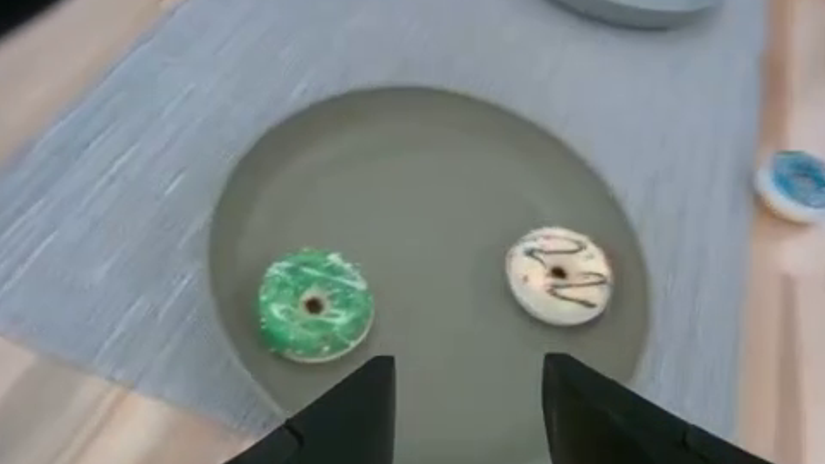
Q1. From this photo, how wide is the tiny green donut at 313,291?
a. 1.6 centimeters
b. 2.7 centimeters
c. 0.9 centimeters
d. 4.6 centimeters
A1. d

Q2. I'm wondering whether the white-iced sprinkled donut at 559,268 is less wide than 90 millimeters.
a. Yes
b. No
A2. a

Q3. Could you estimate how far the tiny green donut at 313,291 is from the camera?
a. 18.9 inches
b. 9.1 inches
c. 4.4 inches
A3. b

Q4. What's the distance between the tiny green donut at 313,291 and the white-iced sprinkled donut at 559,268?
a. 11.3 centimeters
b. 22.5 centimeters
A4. a

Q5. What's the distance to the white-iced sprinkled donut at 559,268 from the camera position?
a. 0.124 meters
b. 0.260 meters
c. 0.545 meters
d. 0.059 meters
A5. b

